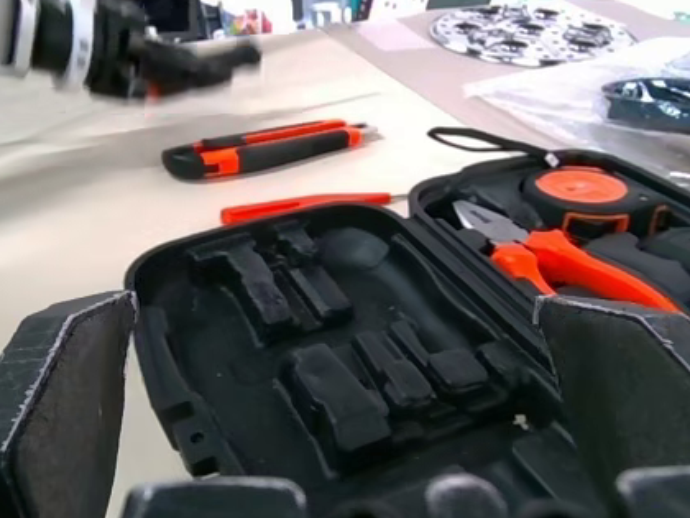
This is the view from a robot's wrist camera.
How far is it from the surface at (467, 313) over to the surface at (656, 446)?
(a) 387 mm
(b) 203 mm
b

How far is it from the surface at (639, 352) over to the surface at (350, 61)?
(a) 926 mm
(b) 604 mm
b

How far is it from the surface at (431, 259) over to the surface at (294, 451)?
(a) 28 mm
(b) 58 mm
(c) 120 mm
c

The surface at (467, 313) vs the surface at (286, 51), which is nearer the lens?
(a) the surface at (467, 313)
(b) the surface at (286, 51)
a

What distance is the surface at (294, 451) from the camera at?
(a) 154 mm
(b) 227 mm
b

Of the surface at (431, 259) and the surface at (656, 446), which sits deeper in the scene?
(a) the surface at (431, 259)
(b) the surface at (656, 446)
a

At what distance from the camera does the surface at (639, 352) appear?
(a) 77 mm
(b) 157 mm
a

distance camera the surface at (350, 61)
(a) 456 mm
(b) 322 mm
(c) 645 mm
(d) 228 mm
c

